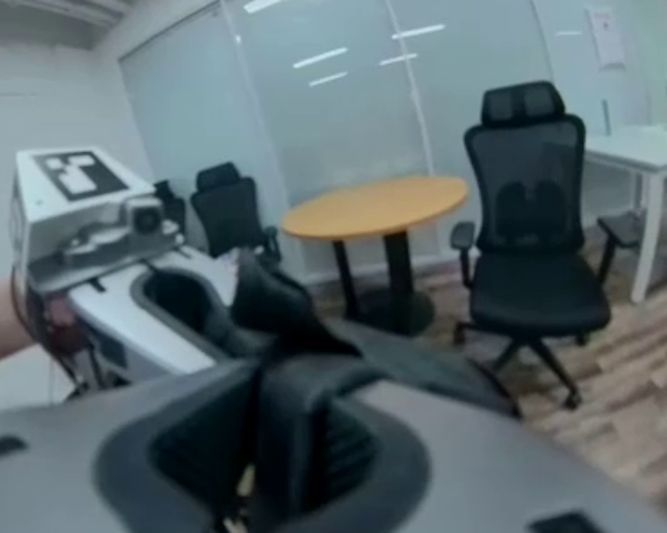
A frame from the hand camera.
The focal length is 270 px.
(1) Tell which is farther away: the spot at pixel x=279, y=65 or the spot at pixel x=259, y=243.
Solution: spot at pixel x=259, y=243
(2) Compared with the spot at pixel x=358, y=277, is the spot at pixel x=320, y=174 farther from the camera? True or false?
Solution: False.
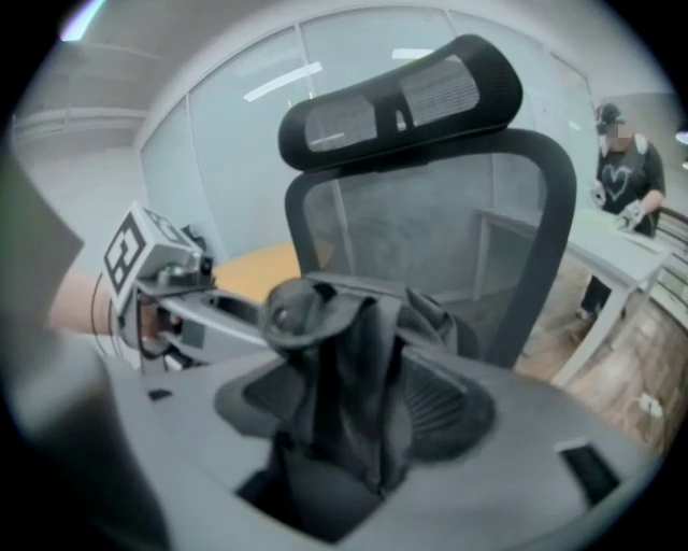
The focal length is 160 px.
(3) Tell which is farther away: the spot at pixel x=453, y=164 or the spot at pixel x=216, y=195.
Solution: spot at pixel x=216, y=195
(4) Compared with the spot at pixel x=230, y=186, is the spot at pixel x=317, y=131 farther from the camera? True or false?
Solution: False.
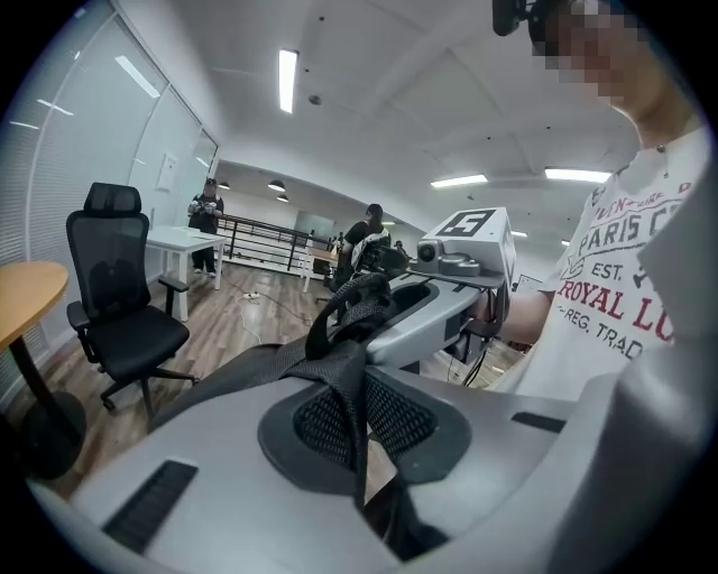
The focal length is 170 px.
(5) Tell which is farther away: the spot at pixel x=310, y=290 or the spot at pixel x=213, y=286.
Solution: spot at pixel x=310, y=290
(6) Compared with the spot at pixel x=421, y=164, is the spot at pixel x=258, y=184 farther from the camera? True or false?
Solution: True.
